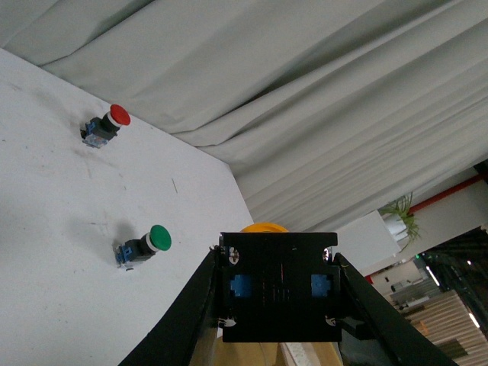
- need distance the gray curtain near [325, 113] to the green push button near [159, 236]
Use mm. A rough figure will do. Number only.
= 672
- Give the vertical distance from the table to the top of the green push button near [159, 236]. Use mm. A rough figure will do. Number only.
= 76
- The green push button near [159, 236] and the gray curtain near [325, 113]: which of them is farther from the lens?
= gray curtain
